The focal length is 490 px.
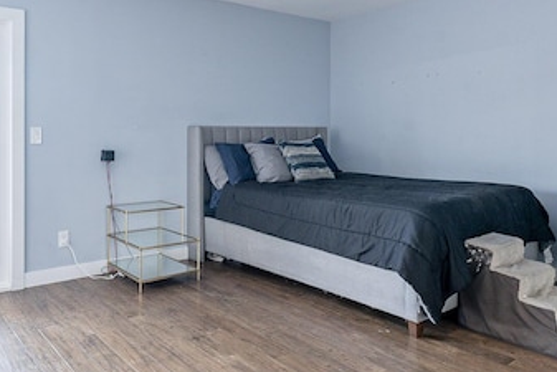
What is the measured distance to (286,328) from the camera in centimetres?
313

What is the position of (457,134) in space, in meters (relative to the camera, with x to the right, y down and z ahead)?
(1.62, -0.50, 4.80)

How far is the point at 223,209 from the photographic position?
4274mm

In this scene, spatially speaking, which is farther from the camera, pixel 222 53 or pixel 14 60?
pixel 222 53

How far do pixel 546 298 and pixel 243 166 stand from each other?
92.9 inches

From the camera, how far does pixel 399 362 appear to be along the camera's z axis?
2.77 meters

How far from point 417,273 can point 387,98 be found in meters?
2.74

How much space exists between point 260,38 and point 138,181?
201 centimetres

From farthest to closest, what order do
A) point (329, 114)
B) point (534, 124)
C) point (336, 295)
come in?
point (329, 114) → point (534, 124) → point (336, 295)

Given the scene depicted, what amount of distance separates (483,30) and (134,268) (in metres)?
3.65

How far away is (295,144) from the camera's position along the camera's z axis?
4650mm

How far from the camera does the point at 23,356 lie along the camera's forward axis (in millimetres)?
2519

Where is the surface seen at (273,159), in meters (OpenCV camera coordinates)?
(-0.07, -0.25, 4.40)

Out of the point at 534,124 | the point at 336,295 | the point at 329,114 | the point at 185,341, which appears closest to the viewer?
the point at 185,341

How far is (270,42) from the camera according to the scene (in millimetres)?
5078

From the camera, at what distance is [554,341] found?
2.94 meters

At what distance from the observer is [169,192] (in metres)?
4.35

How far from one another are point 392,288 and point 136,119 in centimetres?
242

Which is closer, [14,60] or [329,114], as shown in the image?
[14,60]

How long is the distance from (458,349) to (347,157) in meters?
3.02

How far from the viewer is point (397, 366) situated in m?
2.73

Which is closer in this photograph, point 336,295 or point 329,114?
point 336,295

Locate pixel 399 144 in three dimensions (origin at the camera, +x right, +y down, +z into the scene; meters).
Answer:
(1.20, -0.45, 5.24)
